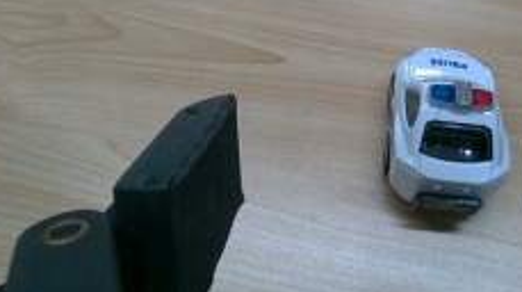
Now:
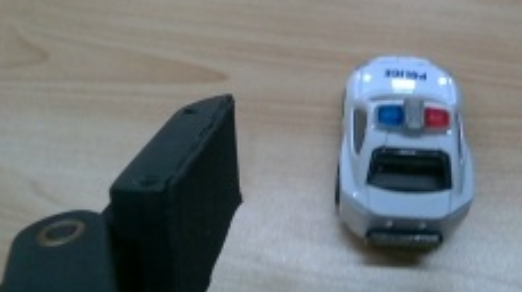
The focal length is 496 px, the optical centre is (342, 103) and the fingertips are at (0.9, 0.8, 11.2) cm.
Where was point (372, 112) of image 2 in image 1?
[426, 91]
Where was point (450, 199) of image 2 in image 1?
[491, 168]
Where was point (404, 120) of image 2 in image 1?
[454, 98]
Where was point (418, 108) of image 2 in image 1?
[466, 88]
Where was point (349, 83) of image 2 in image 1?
[399, 68]
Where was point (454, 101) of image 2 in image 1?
[492, 88]
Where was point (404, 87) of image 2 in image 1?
[449, 73]
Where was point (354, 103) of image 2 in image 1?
[405, 85]
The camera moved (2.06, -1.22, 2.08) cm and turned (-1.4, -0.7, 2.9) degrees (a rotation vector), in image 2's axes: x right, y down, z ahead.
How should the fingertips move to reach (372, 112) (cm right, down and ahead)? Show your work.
In image 1: (426, 91)
Lens distortion: small
Corrected for the turn = (426, 91) rotated by (1.4, 0.7, -2.9) degrees = (431, 74)
Disparity in x = 431 - 372 = 59 px
Pixels from centre = 431 - 342 = 89 px
Depth = (focal length * move right - pixels from centre * move ahead) / disparity = (496 * 2.06 - 89 * 2.08) / 59 = (1021.76 - 185.12) / 59 = 836.64 / 59 = 14.2 cm
Right of the camera = (x - centre x) * depth / focal length = (372 - 342) * 14.2 / 496 = 0.9 cm
Down from the camera = (y - centre y) * depth / focal length = (112 - 103) * 14.2 / 496 = 0.3 cm
Offset = (right, down, depth) - fingertips = (0.9, 0.3, 14.2) - (0.9, 0.8, 11.2) = (0.0, -0.5, 3.0) cm
Is that point where the fingertips would close? no
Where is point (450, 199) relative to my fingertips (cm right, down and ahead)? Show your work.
In image 1: (491, 168)
Lens distortion: small
Corrected for the turn = (491, 168) rotated by (1.4, 0.7, -2.9) degrees = (500, 148)
Disparity in y = 148 - 199 = -51 px
Pixels from centre = 148 - 103 = 45 px
Depth = (focal length * move down - pixels from centre * move ahead) / disparity = (496 * (-1.22) - 45 * 2.08) / (-51) = (-605.12 - 93.6) / (-51) = -698.72 / (-51) = 13.7 cm
Right of the camera = (x - centre x) * depth / focal length = (450 - 342) * 13.7 / 496 = 3.0 cm
Down from the camera = (y - centre y) * depth / focal length = (199 - 103) * 13.7 / 496 = 2.7 cm
Offset = (right, down, depth) - fingertips = (3.0, 2.7, 13.7) - (0.9, 0.8, 11.2) = (2.1, 1.9, 2.5) cm
Is that point where the fingertips would close? no
